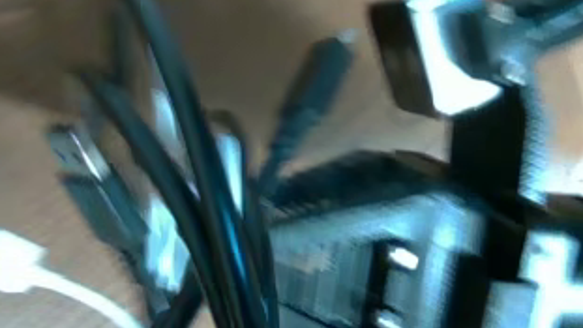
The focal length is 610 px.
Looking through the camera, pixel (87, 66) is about 0.326m away.
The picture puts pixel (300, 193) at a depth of 0.197m.
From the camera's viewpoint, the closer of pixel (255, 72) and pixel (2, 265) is pixel (2, 265).
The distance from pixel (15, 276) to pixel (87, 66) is 0.116m.
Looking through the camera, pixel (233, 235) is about 0.090m away.
